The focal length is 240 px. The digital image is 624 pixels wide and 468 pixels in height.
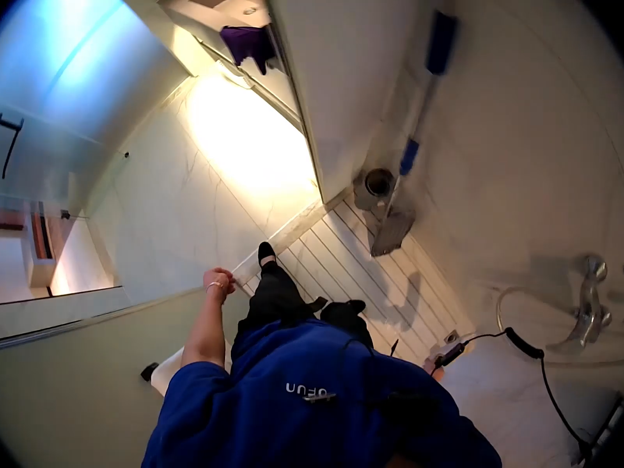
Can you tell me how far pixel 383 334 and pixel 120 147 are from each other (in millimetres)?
2275

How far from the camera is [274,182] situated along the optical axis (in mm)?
1322

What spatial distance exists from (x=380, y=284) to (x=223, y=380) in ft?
3.72

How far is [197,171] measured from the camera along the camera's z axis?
134.7 centimetres

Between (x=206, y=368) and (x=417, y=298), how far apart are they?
3.994 feet

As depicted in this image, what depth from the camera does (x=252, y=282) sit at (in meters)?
1.28

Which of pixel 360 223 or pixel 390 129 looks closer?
pixel 390 129

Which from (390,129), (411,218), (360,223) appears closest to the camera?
(390,129)

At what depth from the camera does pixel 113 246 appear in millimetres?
1333

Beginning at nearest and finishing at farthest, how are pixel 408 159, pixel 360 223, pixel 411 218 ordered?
pixel 408 159 < pixel 411 218 < pixel 360 223

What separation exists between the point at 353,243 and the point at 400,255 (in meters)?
0.27

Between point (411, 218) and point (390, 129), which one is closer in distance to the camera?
point (390, 129)

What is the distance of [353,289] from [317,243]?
1.044 feet

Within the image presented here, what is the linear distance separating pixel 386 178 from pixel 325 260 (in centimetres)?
56.0

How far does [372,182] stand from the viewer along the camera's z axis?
0.89m

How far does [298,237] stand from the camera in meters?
1.29

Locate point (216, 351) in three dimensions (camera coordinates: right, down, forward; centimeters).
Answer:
(-16.1, 19.9, 34.6)

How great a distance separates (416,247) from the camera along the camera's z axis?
1185mm

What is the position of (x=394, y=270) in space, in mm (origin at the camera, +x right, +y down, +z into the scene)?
(445, 197, 1225)

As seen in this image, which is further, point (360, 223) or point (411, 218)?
point (360, 223)

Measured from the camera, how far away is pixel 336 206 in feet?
4.17

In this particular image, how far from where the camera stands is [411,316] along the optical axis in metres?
1.20

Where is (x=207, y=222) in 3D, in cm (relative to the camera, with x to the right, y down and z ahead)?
(-62.1, -7.2, 132.4)
